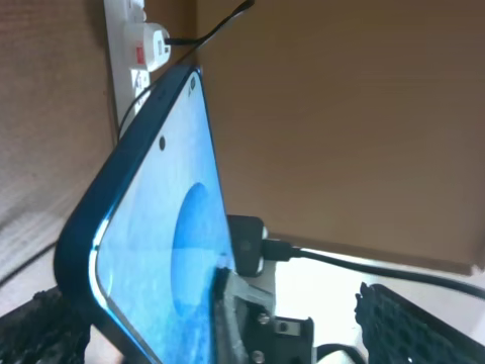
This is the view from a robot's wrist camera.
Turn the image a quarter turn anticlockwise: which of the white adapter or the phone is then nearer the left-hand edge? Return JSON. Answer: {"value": "the white adapter"}
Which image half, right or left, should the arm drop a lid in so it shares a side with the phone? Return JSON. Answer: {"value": "left"}
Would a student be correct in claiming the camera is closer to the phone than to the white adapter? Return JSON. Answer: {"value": "yes"}
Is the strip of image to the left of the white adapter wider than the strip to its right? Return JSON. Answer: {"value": "no"}
